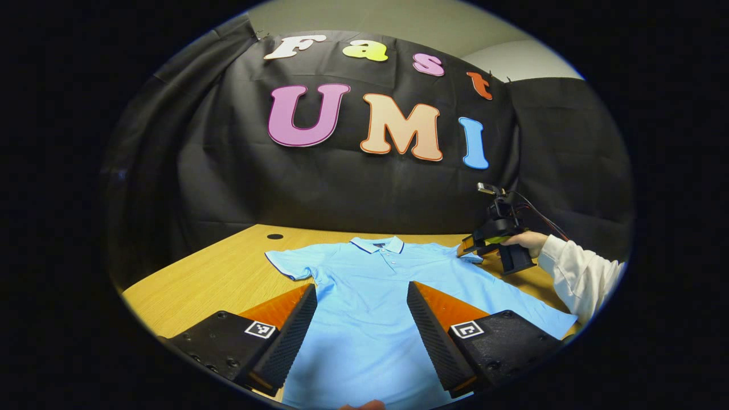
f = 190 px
Okay, the point at (458,131) versus the point at (461,286): which one's closer to the camera?
Answer: the point at (461,286)
the depth at the point at (342,128)?
Answer: 0.598 m
Work out whether the point at (274,248) or the point at (295,267) is the more distant one.
Answer: the point at (274,248)
